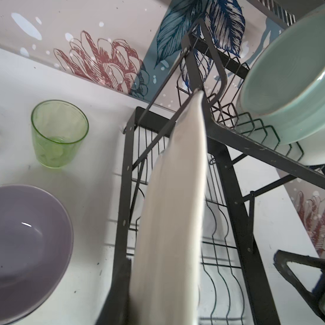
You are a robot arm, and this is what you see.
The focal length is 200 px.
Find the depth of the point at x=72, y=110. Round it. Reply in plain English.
I'd say 32 cm.
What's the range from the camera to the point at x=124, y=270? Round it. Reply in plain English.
I'd say 8 cm.
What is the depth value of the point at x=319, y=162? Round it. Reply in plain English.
Approximately 26 cm.
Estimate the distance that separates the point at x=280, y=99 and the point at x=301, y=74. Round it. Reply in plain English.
The distance is about 3 cm.
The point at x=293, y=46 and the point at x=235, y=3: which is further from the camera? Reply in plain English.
The more distant is the point at x=235, y=3.
